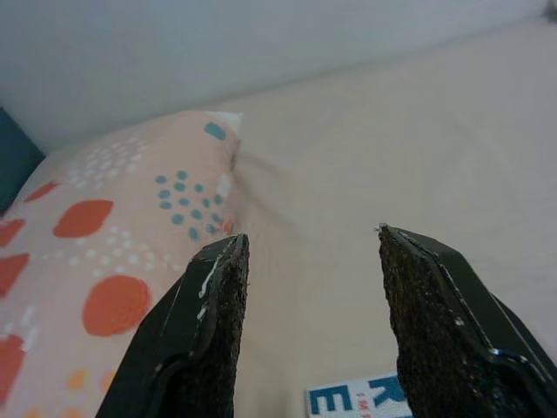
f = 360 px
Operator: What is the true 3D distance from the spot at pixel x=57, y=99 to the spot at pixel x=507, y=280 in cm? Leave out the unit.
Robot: 94.5
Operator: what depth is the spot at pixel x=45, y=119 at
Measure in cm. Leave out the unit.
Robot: 85.0
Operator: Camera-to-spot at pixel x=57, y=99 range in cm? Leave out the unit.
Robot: 82.4
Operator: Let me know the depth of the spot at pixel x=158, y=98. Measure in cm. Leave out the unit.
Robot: 84.6
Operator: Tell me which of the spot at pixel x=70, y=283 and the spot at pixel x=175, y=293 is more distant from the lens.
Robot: spot at pixel x=70, y=283
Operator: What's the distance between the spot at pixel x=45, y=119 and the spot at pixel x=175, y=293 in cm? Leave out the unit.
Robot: 97.9
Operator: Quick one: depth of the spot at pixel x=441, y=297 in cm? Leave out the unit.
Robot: 6.9
